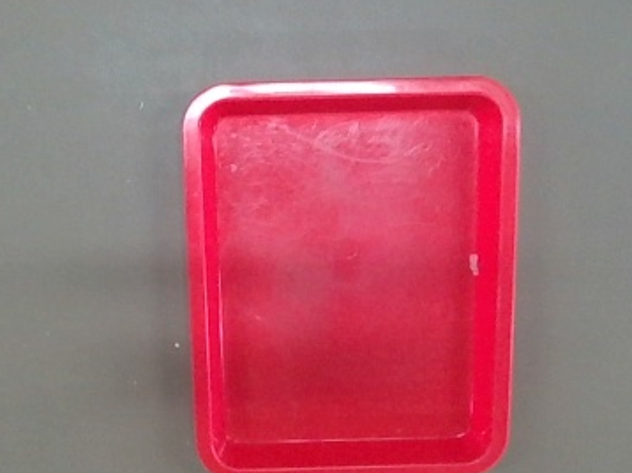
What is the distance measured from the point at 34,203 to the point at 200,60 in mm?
183

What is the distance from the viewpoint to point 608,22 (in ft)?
1.89

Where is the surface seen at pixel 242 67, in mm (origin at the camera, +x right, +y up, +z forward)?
(-60, 136, 555)

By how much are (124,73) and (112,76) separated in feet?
0.04

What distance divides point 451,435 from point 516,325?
0.11 meters

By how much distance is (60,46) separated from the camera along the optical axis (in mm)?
540

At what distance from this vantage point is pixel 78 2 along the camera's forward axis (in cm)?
53.7

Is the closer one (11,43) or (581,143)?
(11,43)

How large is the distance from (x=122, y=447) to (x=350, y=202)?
295mm

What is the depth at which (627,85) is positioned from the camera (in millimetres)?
584

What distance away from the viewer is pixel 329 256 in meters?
0.58

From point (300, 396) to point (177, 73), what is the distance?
0.963ft

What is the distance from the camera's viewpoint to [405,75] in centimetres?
56.6

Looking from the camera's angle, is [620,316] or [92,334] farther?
[620,316]

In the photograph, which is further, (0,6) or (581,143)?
(581,143)

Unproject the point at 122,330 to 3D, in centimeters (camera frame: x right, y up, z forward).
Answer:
(-16.7, -8.2, 57.6)

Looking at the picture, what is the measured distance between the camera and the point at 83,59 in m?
0.54

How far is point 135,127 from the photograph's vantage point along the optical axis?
55.4 cm

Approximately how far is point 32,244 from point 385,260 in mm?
299

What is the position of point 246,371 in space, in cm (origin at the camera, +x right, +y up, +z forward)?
(-6.1, -11.8, 58.9)

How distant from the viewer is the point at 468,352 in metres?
0.60
